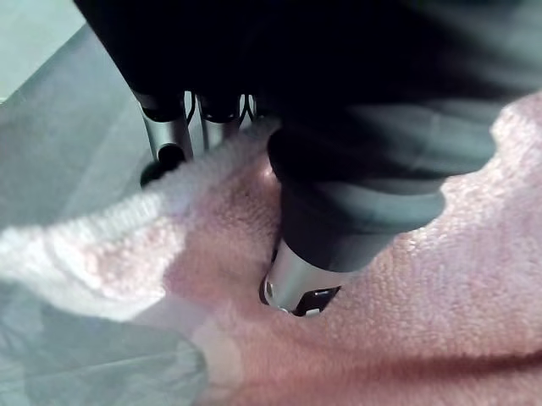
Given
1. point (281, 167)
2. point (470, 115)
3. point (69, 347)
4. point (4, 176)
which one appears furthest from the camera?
point (69, 347)

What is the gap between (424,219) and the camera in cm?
8.3

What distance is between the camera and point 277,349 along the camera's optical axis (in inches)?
6.87

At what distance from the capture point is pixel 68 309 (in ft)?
0.551

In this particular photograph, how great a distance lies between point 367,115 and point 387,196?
1.09 inches

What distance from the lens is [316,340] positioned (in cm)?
16.7

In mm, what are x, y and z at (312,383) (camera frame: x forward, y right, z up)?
(166, 23, -111)

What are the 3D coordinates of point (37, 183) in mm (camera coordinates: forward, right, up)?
(153, -143, 17)

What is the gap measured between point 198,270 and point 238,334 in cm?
6.0

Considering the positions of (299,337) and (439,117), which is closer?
(439,117)

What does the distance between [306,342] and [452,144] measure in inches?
5.89

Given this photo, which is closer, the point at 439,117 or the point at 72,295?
the point at 439,117

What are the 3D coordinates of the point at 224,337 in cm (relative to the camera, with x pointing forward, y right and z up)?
(18.5, -3.8, -9.1)

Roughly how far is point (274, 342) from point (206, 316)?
0.052m

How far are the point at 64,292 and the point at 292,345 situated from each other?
148 mm

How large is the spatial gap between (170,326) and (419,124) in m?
0.200

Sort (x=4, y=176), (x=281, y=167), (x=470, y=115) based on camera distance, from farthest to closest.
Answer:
(x=4, y=176) → (x=281, y=167) → (x=470, y=115)

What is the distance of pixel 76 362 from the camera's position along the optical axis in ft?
0.672

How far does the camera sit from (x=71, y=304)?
16.4cm

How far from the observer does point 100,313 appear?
0.174 m

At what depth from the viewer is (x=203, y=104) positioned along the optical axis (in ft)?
0.456

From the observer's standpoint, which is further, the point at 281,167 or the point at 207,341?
the point at 207,341

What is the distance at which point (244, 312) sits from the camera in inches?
6.86
